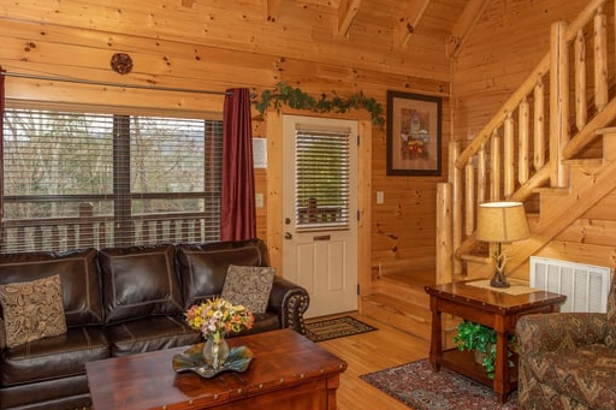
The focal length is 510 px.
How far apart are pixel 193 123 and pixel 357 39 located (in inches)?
82.9

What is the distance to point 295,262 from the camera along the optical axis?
521cm

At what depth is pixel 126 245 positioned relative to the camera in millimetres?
4350

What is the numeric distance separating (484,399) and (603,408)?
1.03 m

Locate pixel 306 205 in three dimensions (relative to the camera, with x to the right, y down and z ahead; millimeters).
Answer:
(-19, -3, 5252)

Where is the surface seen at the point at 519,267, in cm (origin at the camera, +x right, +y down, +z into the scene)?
(169, 50, 410)

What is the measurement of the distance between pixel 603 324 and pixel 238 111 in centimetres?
329

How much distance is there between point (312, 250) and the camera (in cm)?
532

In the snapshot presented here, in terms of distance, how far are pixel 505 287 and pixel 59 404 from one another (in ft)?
10.0

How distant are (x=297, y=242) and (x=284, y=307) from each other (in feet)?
4.64

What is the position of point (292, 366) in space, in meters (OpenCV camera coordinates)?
(-0.08, 0.84, 2.67)

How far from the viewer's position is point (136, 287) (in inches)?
151

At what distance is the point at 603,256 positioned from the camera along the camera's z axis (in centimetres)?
351

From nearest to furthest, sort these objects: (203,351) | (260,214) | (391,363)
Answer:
1. (203,351)
2. (391,363)
3. (260,214)

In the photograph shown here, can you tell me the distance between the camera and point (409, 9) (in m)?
5.56

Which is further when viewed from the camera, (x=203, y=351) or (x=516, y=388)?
(x=516, y=388)

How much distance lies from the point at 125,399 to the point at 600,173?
3191mm

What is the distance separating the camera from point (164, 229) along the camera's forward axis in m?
4.55

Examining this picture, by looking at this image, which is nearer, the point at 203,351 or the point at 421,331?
the point at 203,351

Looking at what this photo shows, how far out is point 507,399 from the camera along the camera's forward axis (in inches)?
133

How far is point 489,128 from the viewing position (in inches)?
163

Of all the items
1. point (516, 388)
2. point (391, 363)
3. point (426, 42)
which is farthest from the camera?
point (426, 42)
